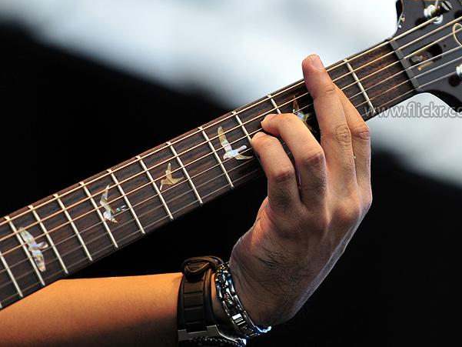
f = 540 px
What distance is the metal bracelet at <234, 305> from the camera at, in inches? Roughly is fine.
16in.

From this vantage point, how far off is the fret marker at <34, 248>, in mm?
356mm or so.

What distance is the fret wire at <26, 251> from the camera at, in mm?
Roughly 355mm from the viewpoint.

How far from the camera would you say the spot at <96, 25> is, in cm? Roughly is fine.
It's roughly 54cm from the lens.

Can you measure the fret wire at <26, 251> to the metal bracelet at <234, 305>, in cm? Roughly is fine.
Somewhere around 15cm.

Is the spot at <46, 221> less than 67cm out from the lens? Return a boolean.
true

